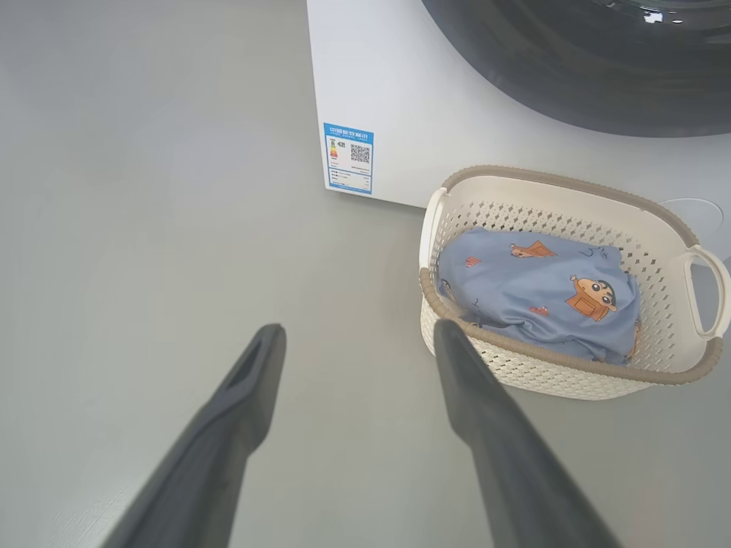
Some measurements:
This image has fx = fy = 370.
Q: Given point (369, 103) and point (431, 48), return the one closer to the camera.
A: Point (431, 48).
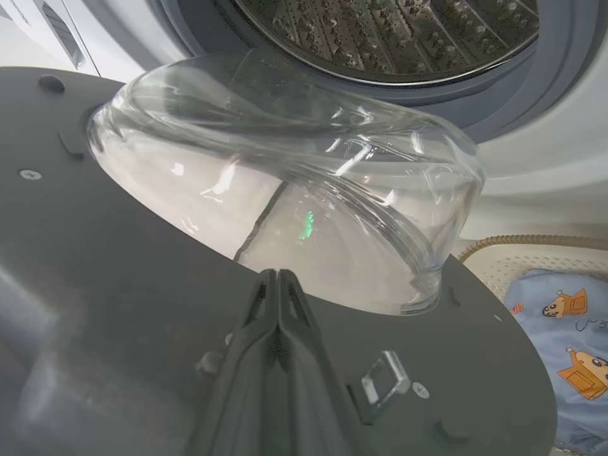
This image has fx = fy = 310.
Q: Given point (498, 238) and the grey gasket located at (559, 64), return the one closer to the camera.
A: The grey gasket located at (559, 64).
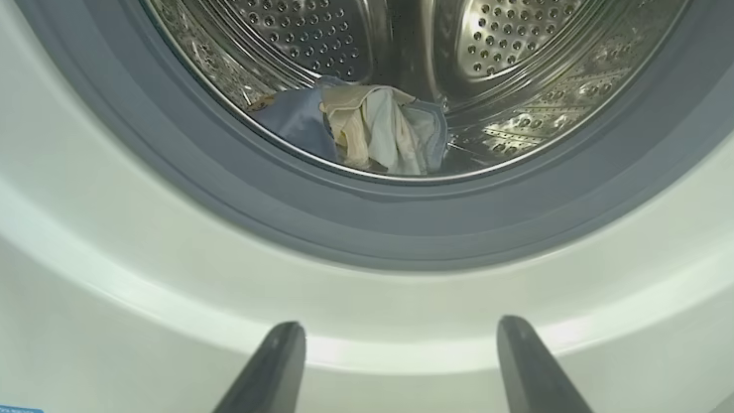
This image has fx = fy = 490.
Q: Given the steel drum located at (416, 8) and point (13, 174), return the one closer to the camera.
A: Point (13, 174).
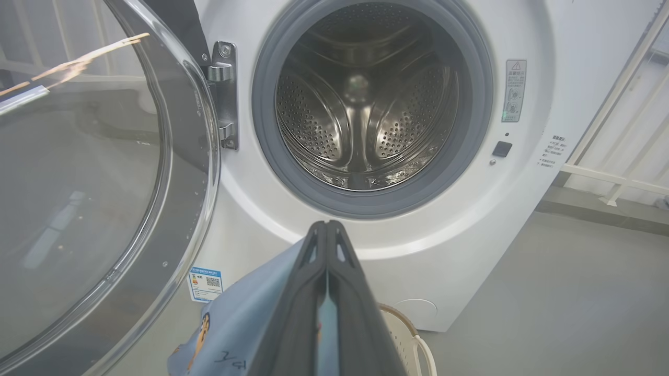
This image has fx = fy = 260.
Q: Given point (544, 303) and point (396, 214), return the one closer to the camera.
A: Point (396, 214).
